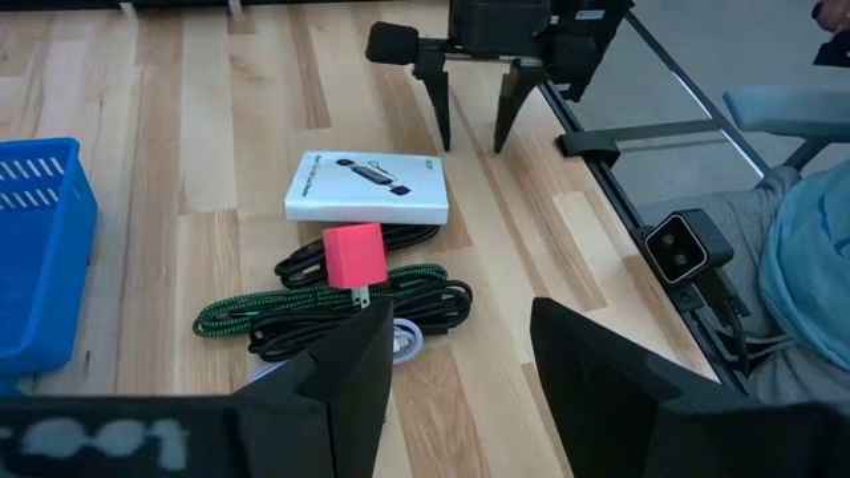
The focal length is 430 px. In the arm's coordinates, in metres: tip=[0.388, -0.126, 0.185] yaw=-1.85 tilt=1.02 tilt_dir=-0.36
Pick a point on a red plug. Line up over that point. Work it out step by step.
Red plug: at (355, 256)
Going straight down, the gripper lands at: (405, 466)
Gap right in the picture ≈ -0.041 m
Gap up in the picture ≈ 0.109 m
Picture right, in the arm's axes = (cos(yaw), sin(yaw)) = (cos(-1.85), sin(-1.85)) = (-0.276, -0.961)
Picture up, in the arm's axes = (-sin(yaw), cos(yaw)) = (0.961, -0.276)
Move = gap right × picture right + gap up × picture up = -0.041 × (-0.276, -0.961) + 0.109 × (0.961, -0.276) = (0.116, 0.009) m
New position = tip + move = (0.388, -0.126) + (0.116, 0.009) = (0.504, -0.117) m
Distance to move = √(0.116² + 0.009²) = 0.116 m
Lined up to begin with (within 0.02 m)? 0.116 ≥ 0.02, so no
